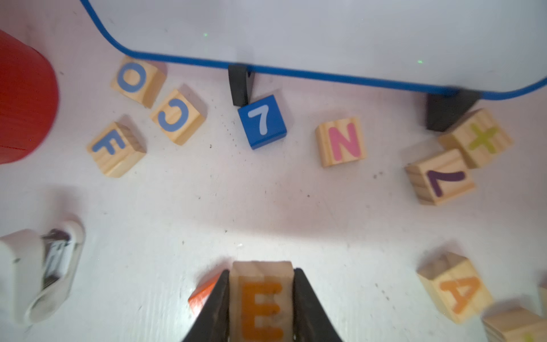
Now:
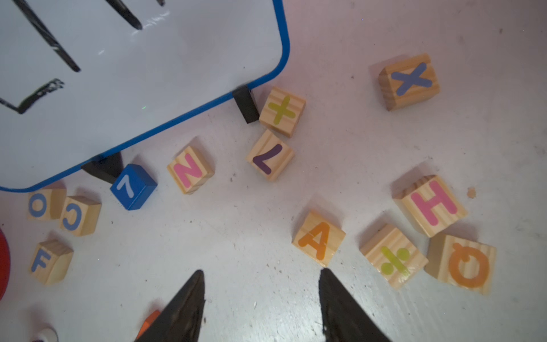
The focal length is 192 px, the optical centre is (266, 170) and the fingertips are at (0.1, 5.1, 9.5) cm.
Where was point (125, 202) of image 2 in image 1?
[251, 135]
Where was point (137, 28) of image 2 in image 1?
out of view
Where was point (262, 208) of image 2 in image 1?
[396, 224]
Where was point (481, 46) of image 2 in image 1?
out of view
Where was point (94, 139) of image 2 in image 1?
[256, 48]
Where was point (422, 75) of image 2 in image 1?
out of view
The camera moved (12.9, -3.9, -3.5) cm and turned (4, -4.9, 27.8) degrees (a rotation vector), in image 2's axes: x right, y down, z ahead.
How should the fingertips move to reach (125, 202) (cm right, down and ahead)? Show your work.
Same point in image 1: (251, 135)
Lens distortion: small
Corrected for the turn = (251, 135) rotated by (-4, 4.9, -27.8) degrees = (256, 155)
Parallax in x = 256 - 125 = 131 px
Pixels from centre = 256 - 266 = -10 px
Depth = (focal length * move right - pixels from centre * move ahead) / parallax = (192 * 12.9 - (-10) * (-3.5)) / 131 = (2476.8 - 35) / 131 = 2441.8 / 131 = 18.6 cm
Right of the camera: about -13.6 cm
Down from the camera: about 2.8 cm
From the fingertips = (right, down, depth) - fingertips = (-13.6, 2.8, 18.6) - (0.1, 5.1, 9.5) = (-13.7, -2.3, 9.1) cm
Between the fingers? no
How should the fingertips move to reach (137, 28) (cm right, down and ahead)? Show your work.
Same point in image 1: out of view, so can't triangulate
Estimated depth: about 12.2 cm
Right of the camera: about -8.2 cm
Down from the camera: about -8.5 cm
From the fingertips = (right, down, depth) - fingertips = (-8.2, -8.5, 12.2) - (0.1, 5.1, 9.5) = (-8.3, -13.6, 2.7) cm
Between the fingers? no
